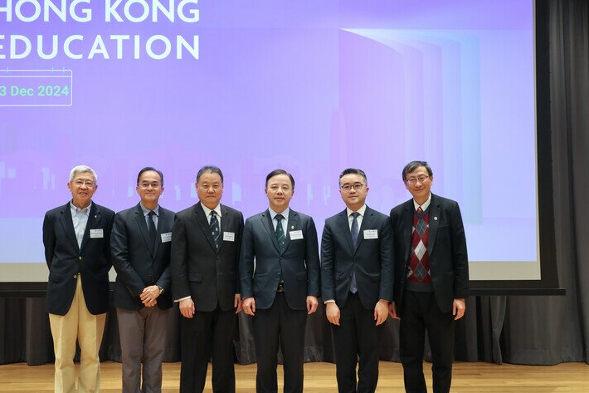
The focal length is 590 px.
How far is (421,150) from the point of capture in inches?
159

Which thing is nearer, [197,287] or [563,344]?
[197,287]

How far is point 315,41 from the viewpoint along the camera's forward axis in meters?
4.06

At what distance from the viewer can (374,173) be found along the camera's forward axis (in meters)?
4.00

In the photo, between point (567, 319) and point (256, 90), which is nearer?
point (256, 90)

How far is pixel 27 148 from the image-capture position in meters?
3.88

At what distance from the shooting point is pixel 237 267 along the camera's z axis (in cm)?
322

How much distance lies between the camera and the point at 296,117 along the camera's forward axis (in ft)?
13.2

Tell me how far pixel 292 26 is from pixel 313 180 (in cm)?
107

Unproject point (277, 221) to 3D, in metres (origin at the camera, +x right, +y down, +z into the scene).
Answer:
(-0.09, 0.13, 3.19)

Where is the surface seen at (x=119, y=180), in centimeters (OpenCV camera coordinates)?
(-116, -10, 391)

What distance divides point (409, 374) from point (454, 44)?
87.3 inches

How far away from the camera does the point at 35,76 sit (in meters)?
3.91

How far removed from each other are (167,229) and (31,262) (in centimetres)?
119

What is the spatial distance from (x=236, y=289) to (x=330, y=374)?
5.69 feet

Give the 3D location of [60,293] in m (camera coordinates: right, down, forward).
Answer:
(-1.24, 0.51, 3.12)

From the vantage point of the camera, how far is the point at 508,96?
13.4ft

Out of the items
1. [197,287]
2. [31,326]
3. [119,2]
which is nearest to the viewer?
[197,287]

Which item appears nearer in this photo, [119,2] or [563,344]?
[119,2]

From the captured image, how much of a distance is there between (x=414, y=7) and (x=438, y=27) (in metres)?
0.22

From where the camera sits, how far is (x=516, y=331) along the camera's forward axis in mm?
5044

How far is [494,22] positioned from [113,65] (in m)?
2.60

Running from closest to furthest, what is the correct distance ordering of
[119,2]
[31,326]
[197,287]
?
[197,287] < [119,2] < [31,326]
